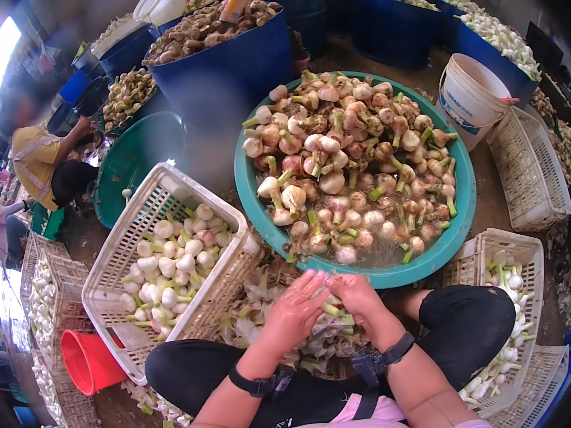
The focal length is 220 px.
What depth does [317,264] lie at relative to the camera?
47.0 cm

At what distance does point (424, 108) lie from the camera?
0.61m

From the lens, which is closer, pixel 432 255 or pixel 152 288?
pixel 432 255

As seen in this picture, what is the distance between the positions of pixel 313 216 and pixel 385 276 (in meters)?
0.23

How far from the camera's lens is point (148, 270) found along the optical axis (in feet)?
1.82

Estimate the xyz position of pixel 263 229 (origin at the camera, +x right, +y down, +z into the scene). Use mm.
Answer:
(-53, 38, 523)

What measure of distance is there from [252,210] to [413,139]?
1.632 feet

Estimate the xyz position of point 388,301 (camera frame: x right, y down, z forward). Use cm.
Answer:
(30.0, 25.1, 54.9)

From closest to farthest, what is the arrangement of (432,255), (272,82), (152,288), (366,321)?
(366,321), (432,255), (152,288), (272,82)

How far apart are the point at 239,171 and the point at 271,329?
0.42 metres

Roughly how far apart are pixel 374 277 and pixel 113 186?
3.682 ft

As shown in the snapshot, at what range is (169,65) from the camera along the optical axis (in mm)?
482

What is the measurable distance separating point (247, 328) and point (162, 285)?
0.943ft

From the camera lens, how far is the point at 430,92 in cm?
92.1

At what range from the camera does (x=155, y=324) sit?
22.64 inches

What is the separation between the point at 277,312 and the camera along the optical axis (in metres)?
0.31

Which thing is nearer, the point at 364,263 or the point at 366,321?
the point at 366,321

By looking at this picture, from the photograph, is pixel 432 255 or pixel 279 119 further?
pixel 279 119

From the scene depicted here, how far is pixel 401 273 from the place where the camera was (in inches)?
17.38

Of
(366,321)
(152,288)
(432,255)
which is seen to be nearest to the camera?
(366,321)

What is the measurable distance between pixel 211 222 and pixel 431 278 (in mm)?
766

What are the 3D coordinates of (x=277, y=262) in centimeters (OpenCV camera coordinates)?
(-2.5, 14.9, 66.2)

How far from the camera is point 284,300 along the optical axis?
322mm
